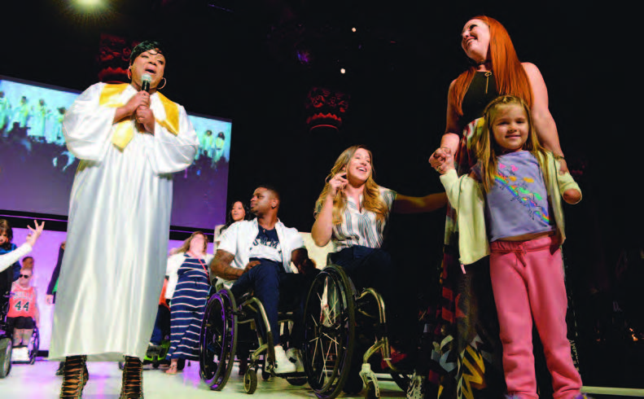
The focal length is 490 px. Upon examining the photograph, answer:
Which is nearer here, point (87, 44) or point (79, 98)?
point (79, 98)

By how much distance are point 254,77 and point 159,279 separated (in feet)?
17.1

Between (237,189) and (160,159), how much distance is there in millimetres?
4740

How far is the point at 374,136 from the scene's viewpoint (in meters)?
5.02

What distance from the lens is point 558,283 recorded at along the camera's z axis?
1356 millimetres

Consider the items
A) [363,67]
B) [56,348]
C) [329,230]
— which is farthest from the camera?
[363,67]

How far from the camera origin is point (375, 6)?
4379 millimetres

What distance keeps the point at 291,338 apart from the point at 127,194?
122 cm

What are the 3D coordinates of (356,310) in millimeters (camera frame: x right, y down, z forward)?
(157, 510, 2250)

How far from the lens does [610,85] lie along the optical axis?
2.62 meters

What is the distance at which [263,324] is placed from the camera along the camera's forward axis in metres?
2.63

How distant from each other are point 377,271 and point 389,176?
132 cm

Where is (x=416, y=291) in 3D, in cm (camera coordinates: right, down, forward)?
(45, 43, 232)

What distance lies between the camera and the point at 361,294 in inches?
88.0

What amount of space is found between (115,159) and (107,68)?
383 centimetres

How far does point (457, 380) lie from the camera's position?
1448 mm

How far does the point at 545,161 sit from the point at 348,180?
4.20 feet

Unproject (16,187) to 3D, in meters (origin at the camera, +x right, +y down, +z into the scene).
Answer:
(-3.76, -0.15, 6.04)

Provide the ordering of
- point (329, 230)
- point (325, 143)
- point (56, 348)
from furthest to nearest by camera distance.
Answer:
1. point (325, 143)
2. point (329, 230)
3. point (56, 348)

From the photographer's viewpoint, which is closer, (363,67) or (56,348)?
(56,348)

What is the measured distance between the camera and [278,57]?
509 centimetres

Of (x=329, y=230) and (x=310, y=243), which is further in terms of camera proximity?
(x=310, y=243)

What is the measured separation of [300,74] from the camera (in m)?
5.70
